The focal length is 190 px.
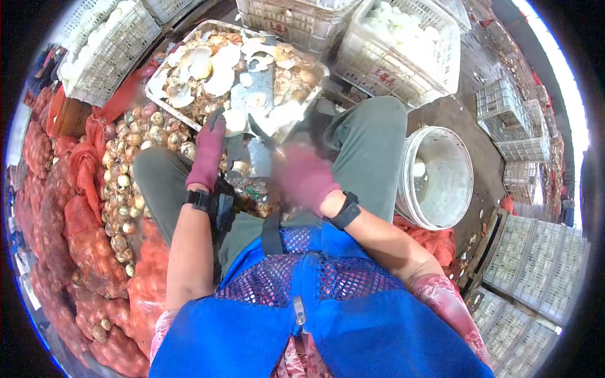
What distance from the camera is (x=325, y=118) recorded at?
2.199 feet

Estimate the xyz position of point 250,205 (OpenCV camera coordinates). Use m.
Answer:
(-0.191, 0.050, 0.743)

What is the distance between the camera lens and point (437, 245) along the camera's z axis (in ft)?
2.239

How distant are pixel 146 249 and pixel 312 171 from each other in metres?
0.774

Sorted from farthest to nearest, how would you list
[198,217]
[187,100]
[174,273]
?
[187,100], [198,217], [174,273]

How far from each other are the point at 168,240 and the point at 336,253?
0.310 m

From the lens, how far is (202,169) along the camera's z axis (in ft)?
1.041

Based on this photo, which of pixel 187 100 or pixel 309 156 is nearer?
pixel 309 156

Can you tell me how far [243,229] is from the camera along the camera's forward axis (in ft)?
1.219

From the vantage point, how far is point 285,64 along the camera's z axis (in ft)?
1.472

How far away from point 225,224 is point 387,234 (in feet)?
0.960

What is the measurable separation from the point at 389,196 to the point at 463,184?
0.424 m

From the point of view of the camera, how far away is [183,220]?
0.284 meters

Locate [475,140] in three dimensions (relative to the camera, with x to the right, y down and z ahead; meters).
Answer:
(1.074, -0.320, 0.775)

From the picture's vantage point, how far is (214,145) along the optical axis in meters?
0.327

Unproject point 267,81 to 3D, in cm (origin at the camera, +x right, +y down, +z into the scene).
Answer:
(-8.1, -28.6, 43.2)

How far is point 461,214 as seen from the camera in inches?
18.06

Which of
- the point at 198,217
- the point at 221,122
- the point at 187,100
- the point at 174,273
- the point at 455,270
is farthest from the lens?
the point at 455,270

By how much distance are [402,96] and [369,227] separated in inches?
19.01

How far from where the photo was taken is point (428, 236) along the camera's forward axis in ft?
2.394

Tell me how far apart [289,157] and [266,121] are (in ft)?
0.497

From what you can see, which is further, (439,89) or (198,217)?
(439,89)

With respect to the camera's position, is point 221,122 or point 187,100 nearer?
point 221,122
